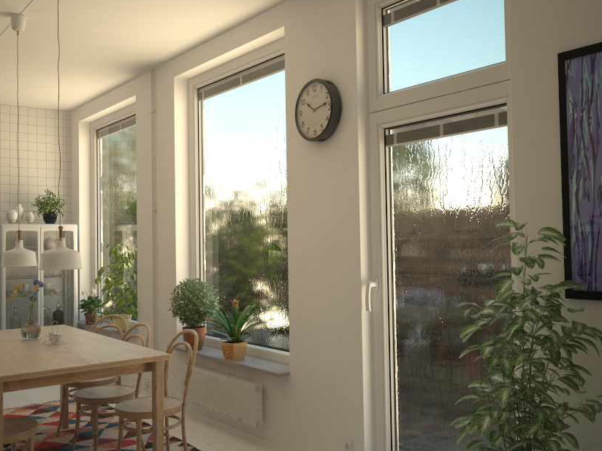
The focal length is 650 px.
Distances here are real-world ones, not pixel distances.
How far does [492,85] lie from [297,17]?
153cm

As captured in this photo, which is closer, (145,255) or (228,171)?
(228,171)

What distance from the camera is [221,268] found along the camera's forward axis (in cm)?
512

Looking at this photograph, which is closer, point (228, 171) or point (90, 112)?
point (228, 171)

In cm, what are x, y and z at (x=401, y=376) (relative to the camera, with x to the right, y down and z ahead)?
(54, 82, 351)

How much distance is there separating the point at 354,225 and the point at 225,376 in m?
1.62

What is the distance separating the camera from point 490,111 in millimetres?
3068

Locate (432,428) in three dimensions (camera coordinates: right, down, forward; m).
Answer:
(0.68, 1.04, 3.34)

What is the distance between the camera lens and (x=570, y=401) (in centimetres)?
263

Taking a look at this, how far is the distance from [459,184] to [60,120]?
18.1 feet

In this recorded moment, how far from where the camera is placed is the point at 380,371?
3587 millimetres

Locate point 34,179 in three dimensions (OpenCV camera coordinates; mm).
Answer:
(-2951, -506, 7153)

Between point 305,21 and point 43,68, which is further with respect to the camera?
point 43,68

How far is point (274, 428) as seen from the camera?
4.24 metres

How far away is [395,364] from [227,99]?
2549 mm

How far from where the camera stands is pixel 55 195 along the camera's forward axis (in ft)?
23.9

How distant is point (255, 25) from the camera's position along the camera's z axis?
175 inches

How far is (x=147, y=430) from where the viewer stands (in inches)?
143

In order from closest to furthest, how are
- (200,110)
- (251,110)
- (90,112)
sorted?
(251,110) → (200,110) → (90,112)

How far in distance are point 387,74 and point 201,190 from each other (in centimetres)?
227

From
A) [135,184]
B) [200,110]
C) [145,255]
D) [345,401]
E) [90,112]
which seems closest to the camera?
[345,401]

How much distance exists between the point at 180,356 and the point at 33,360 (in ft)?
6.59

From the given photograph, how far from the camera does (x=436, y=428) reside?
3322 millimetres
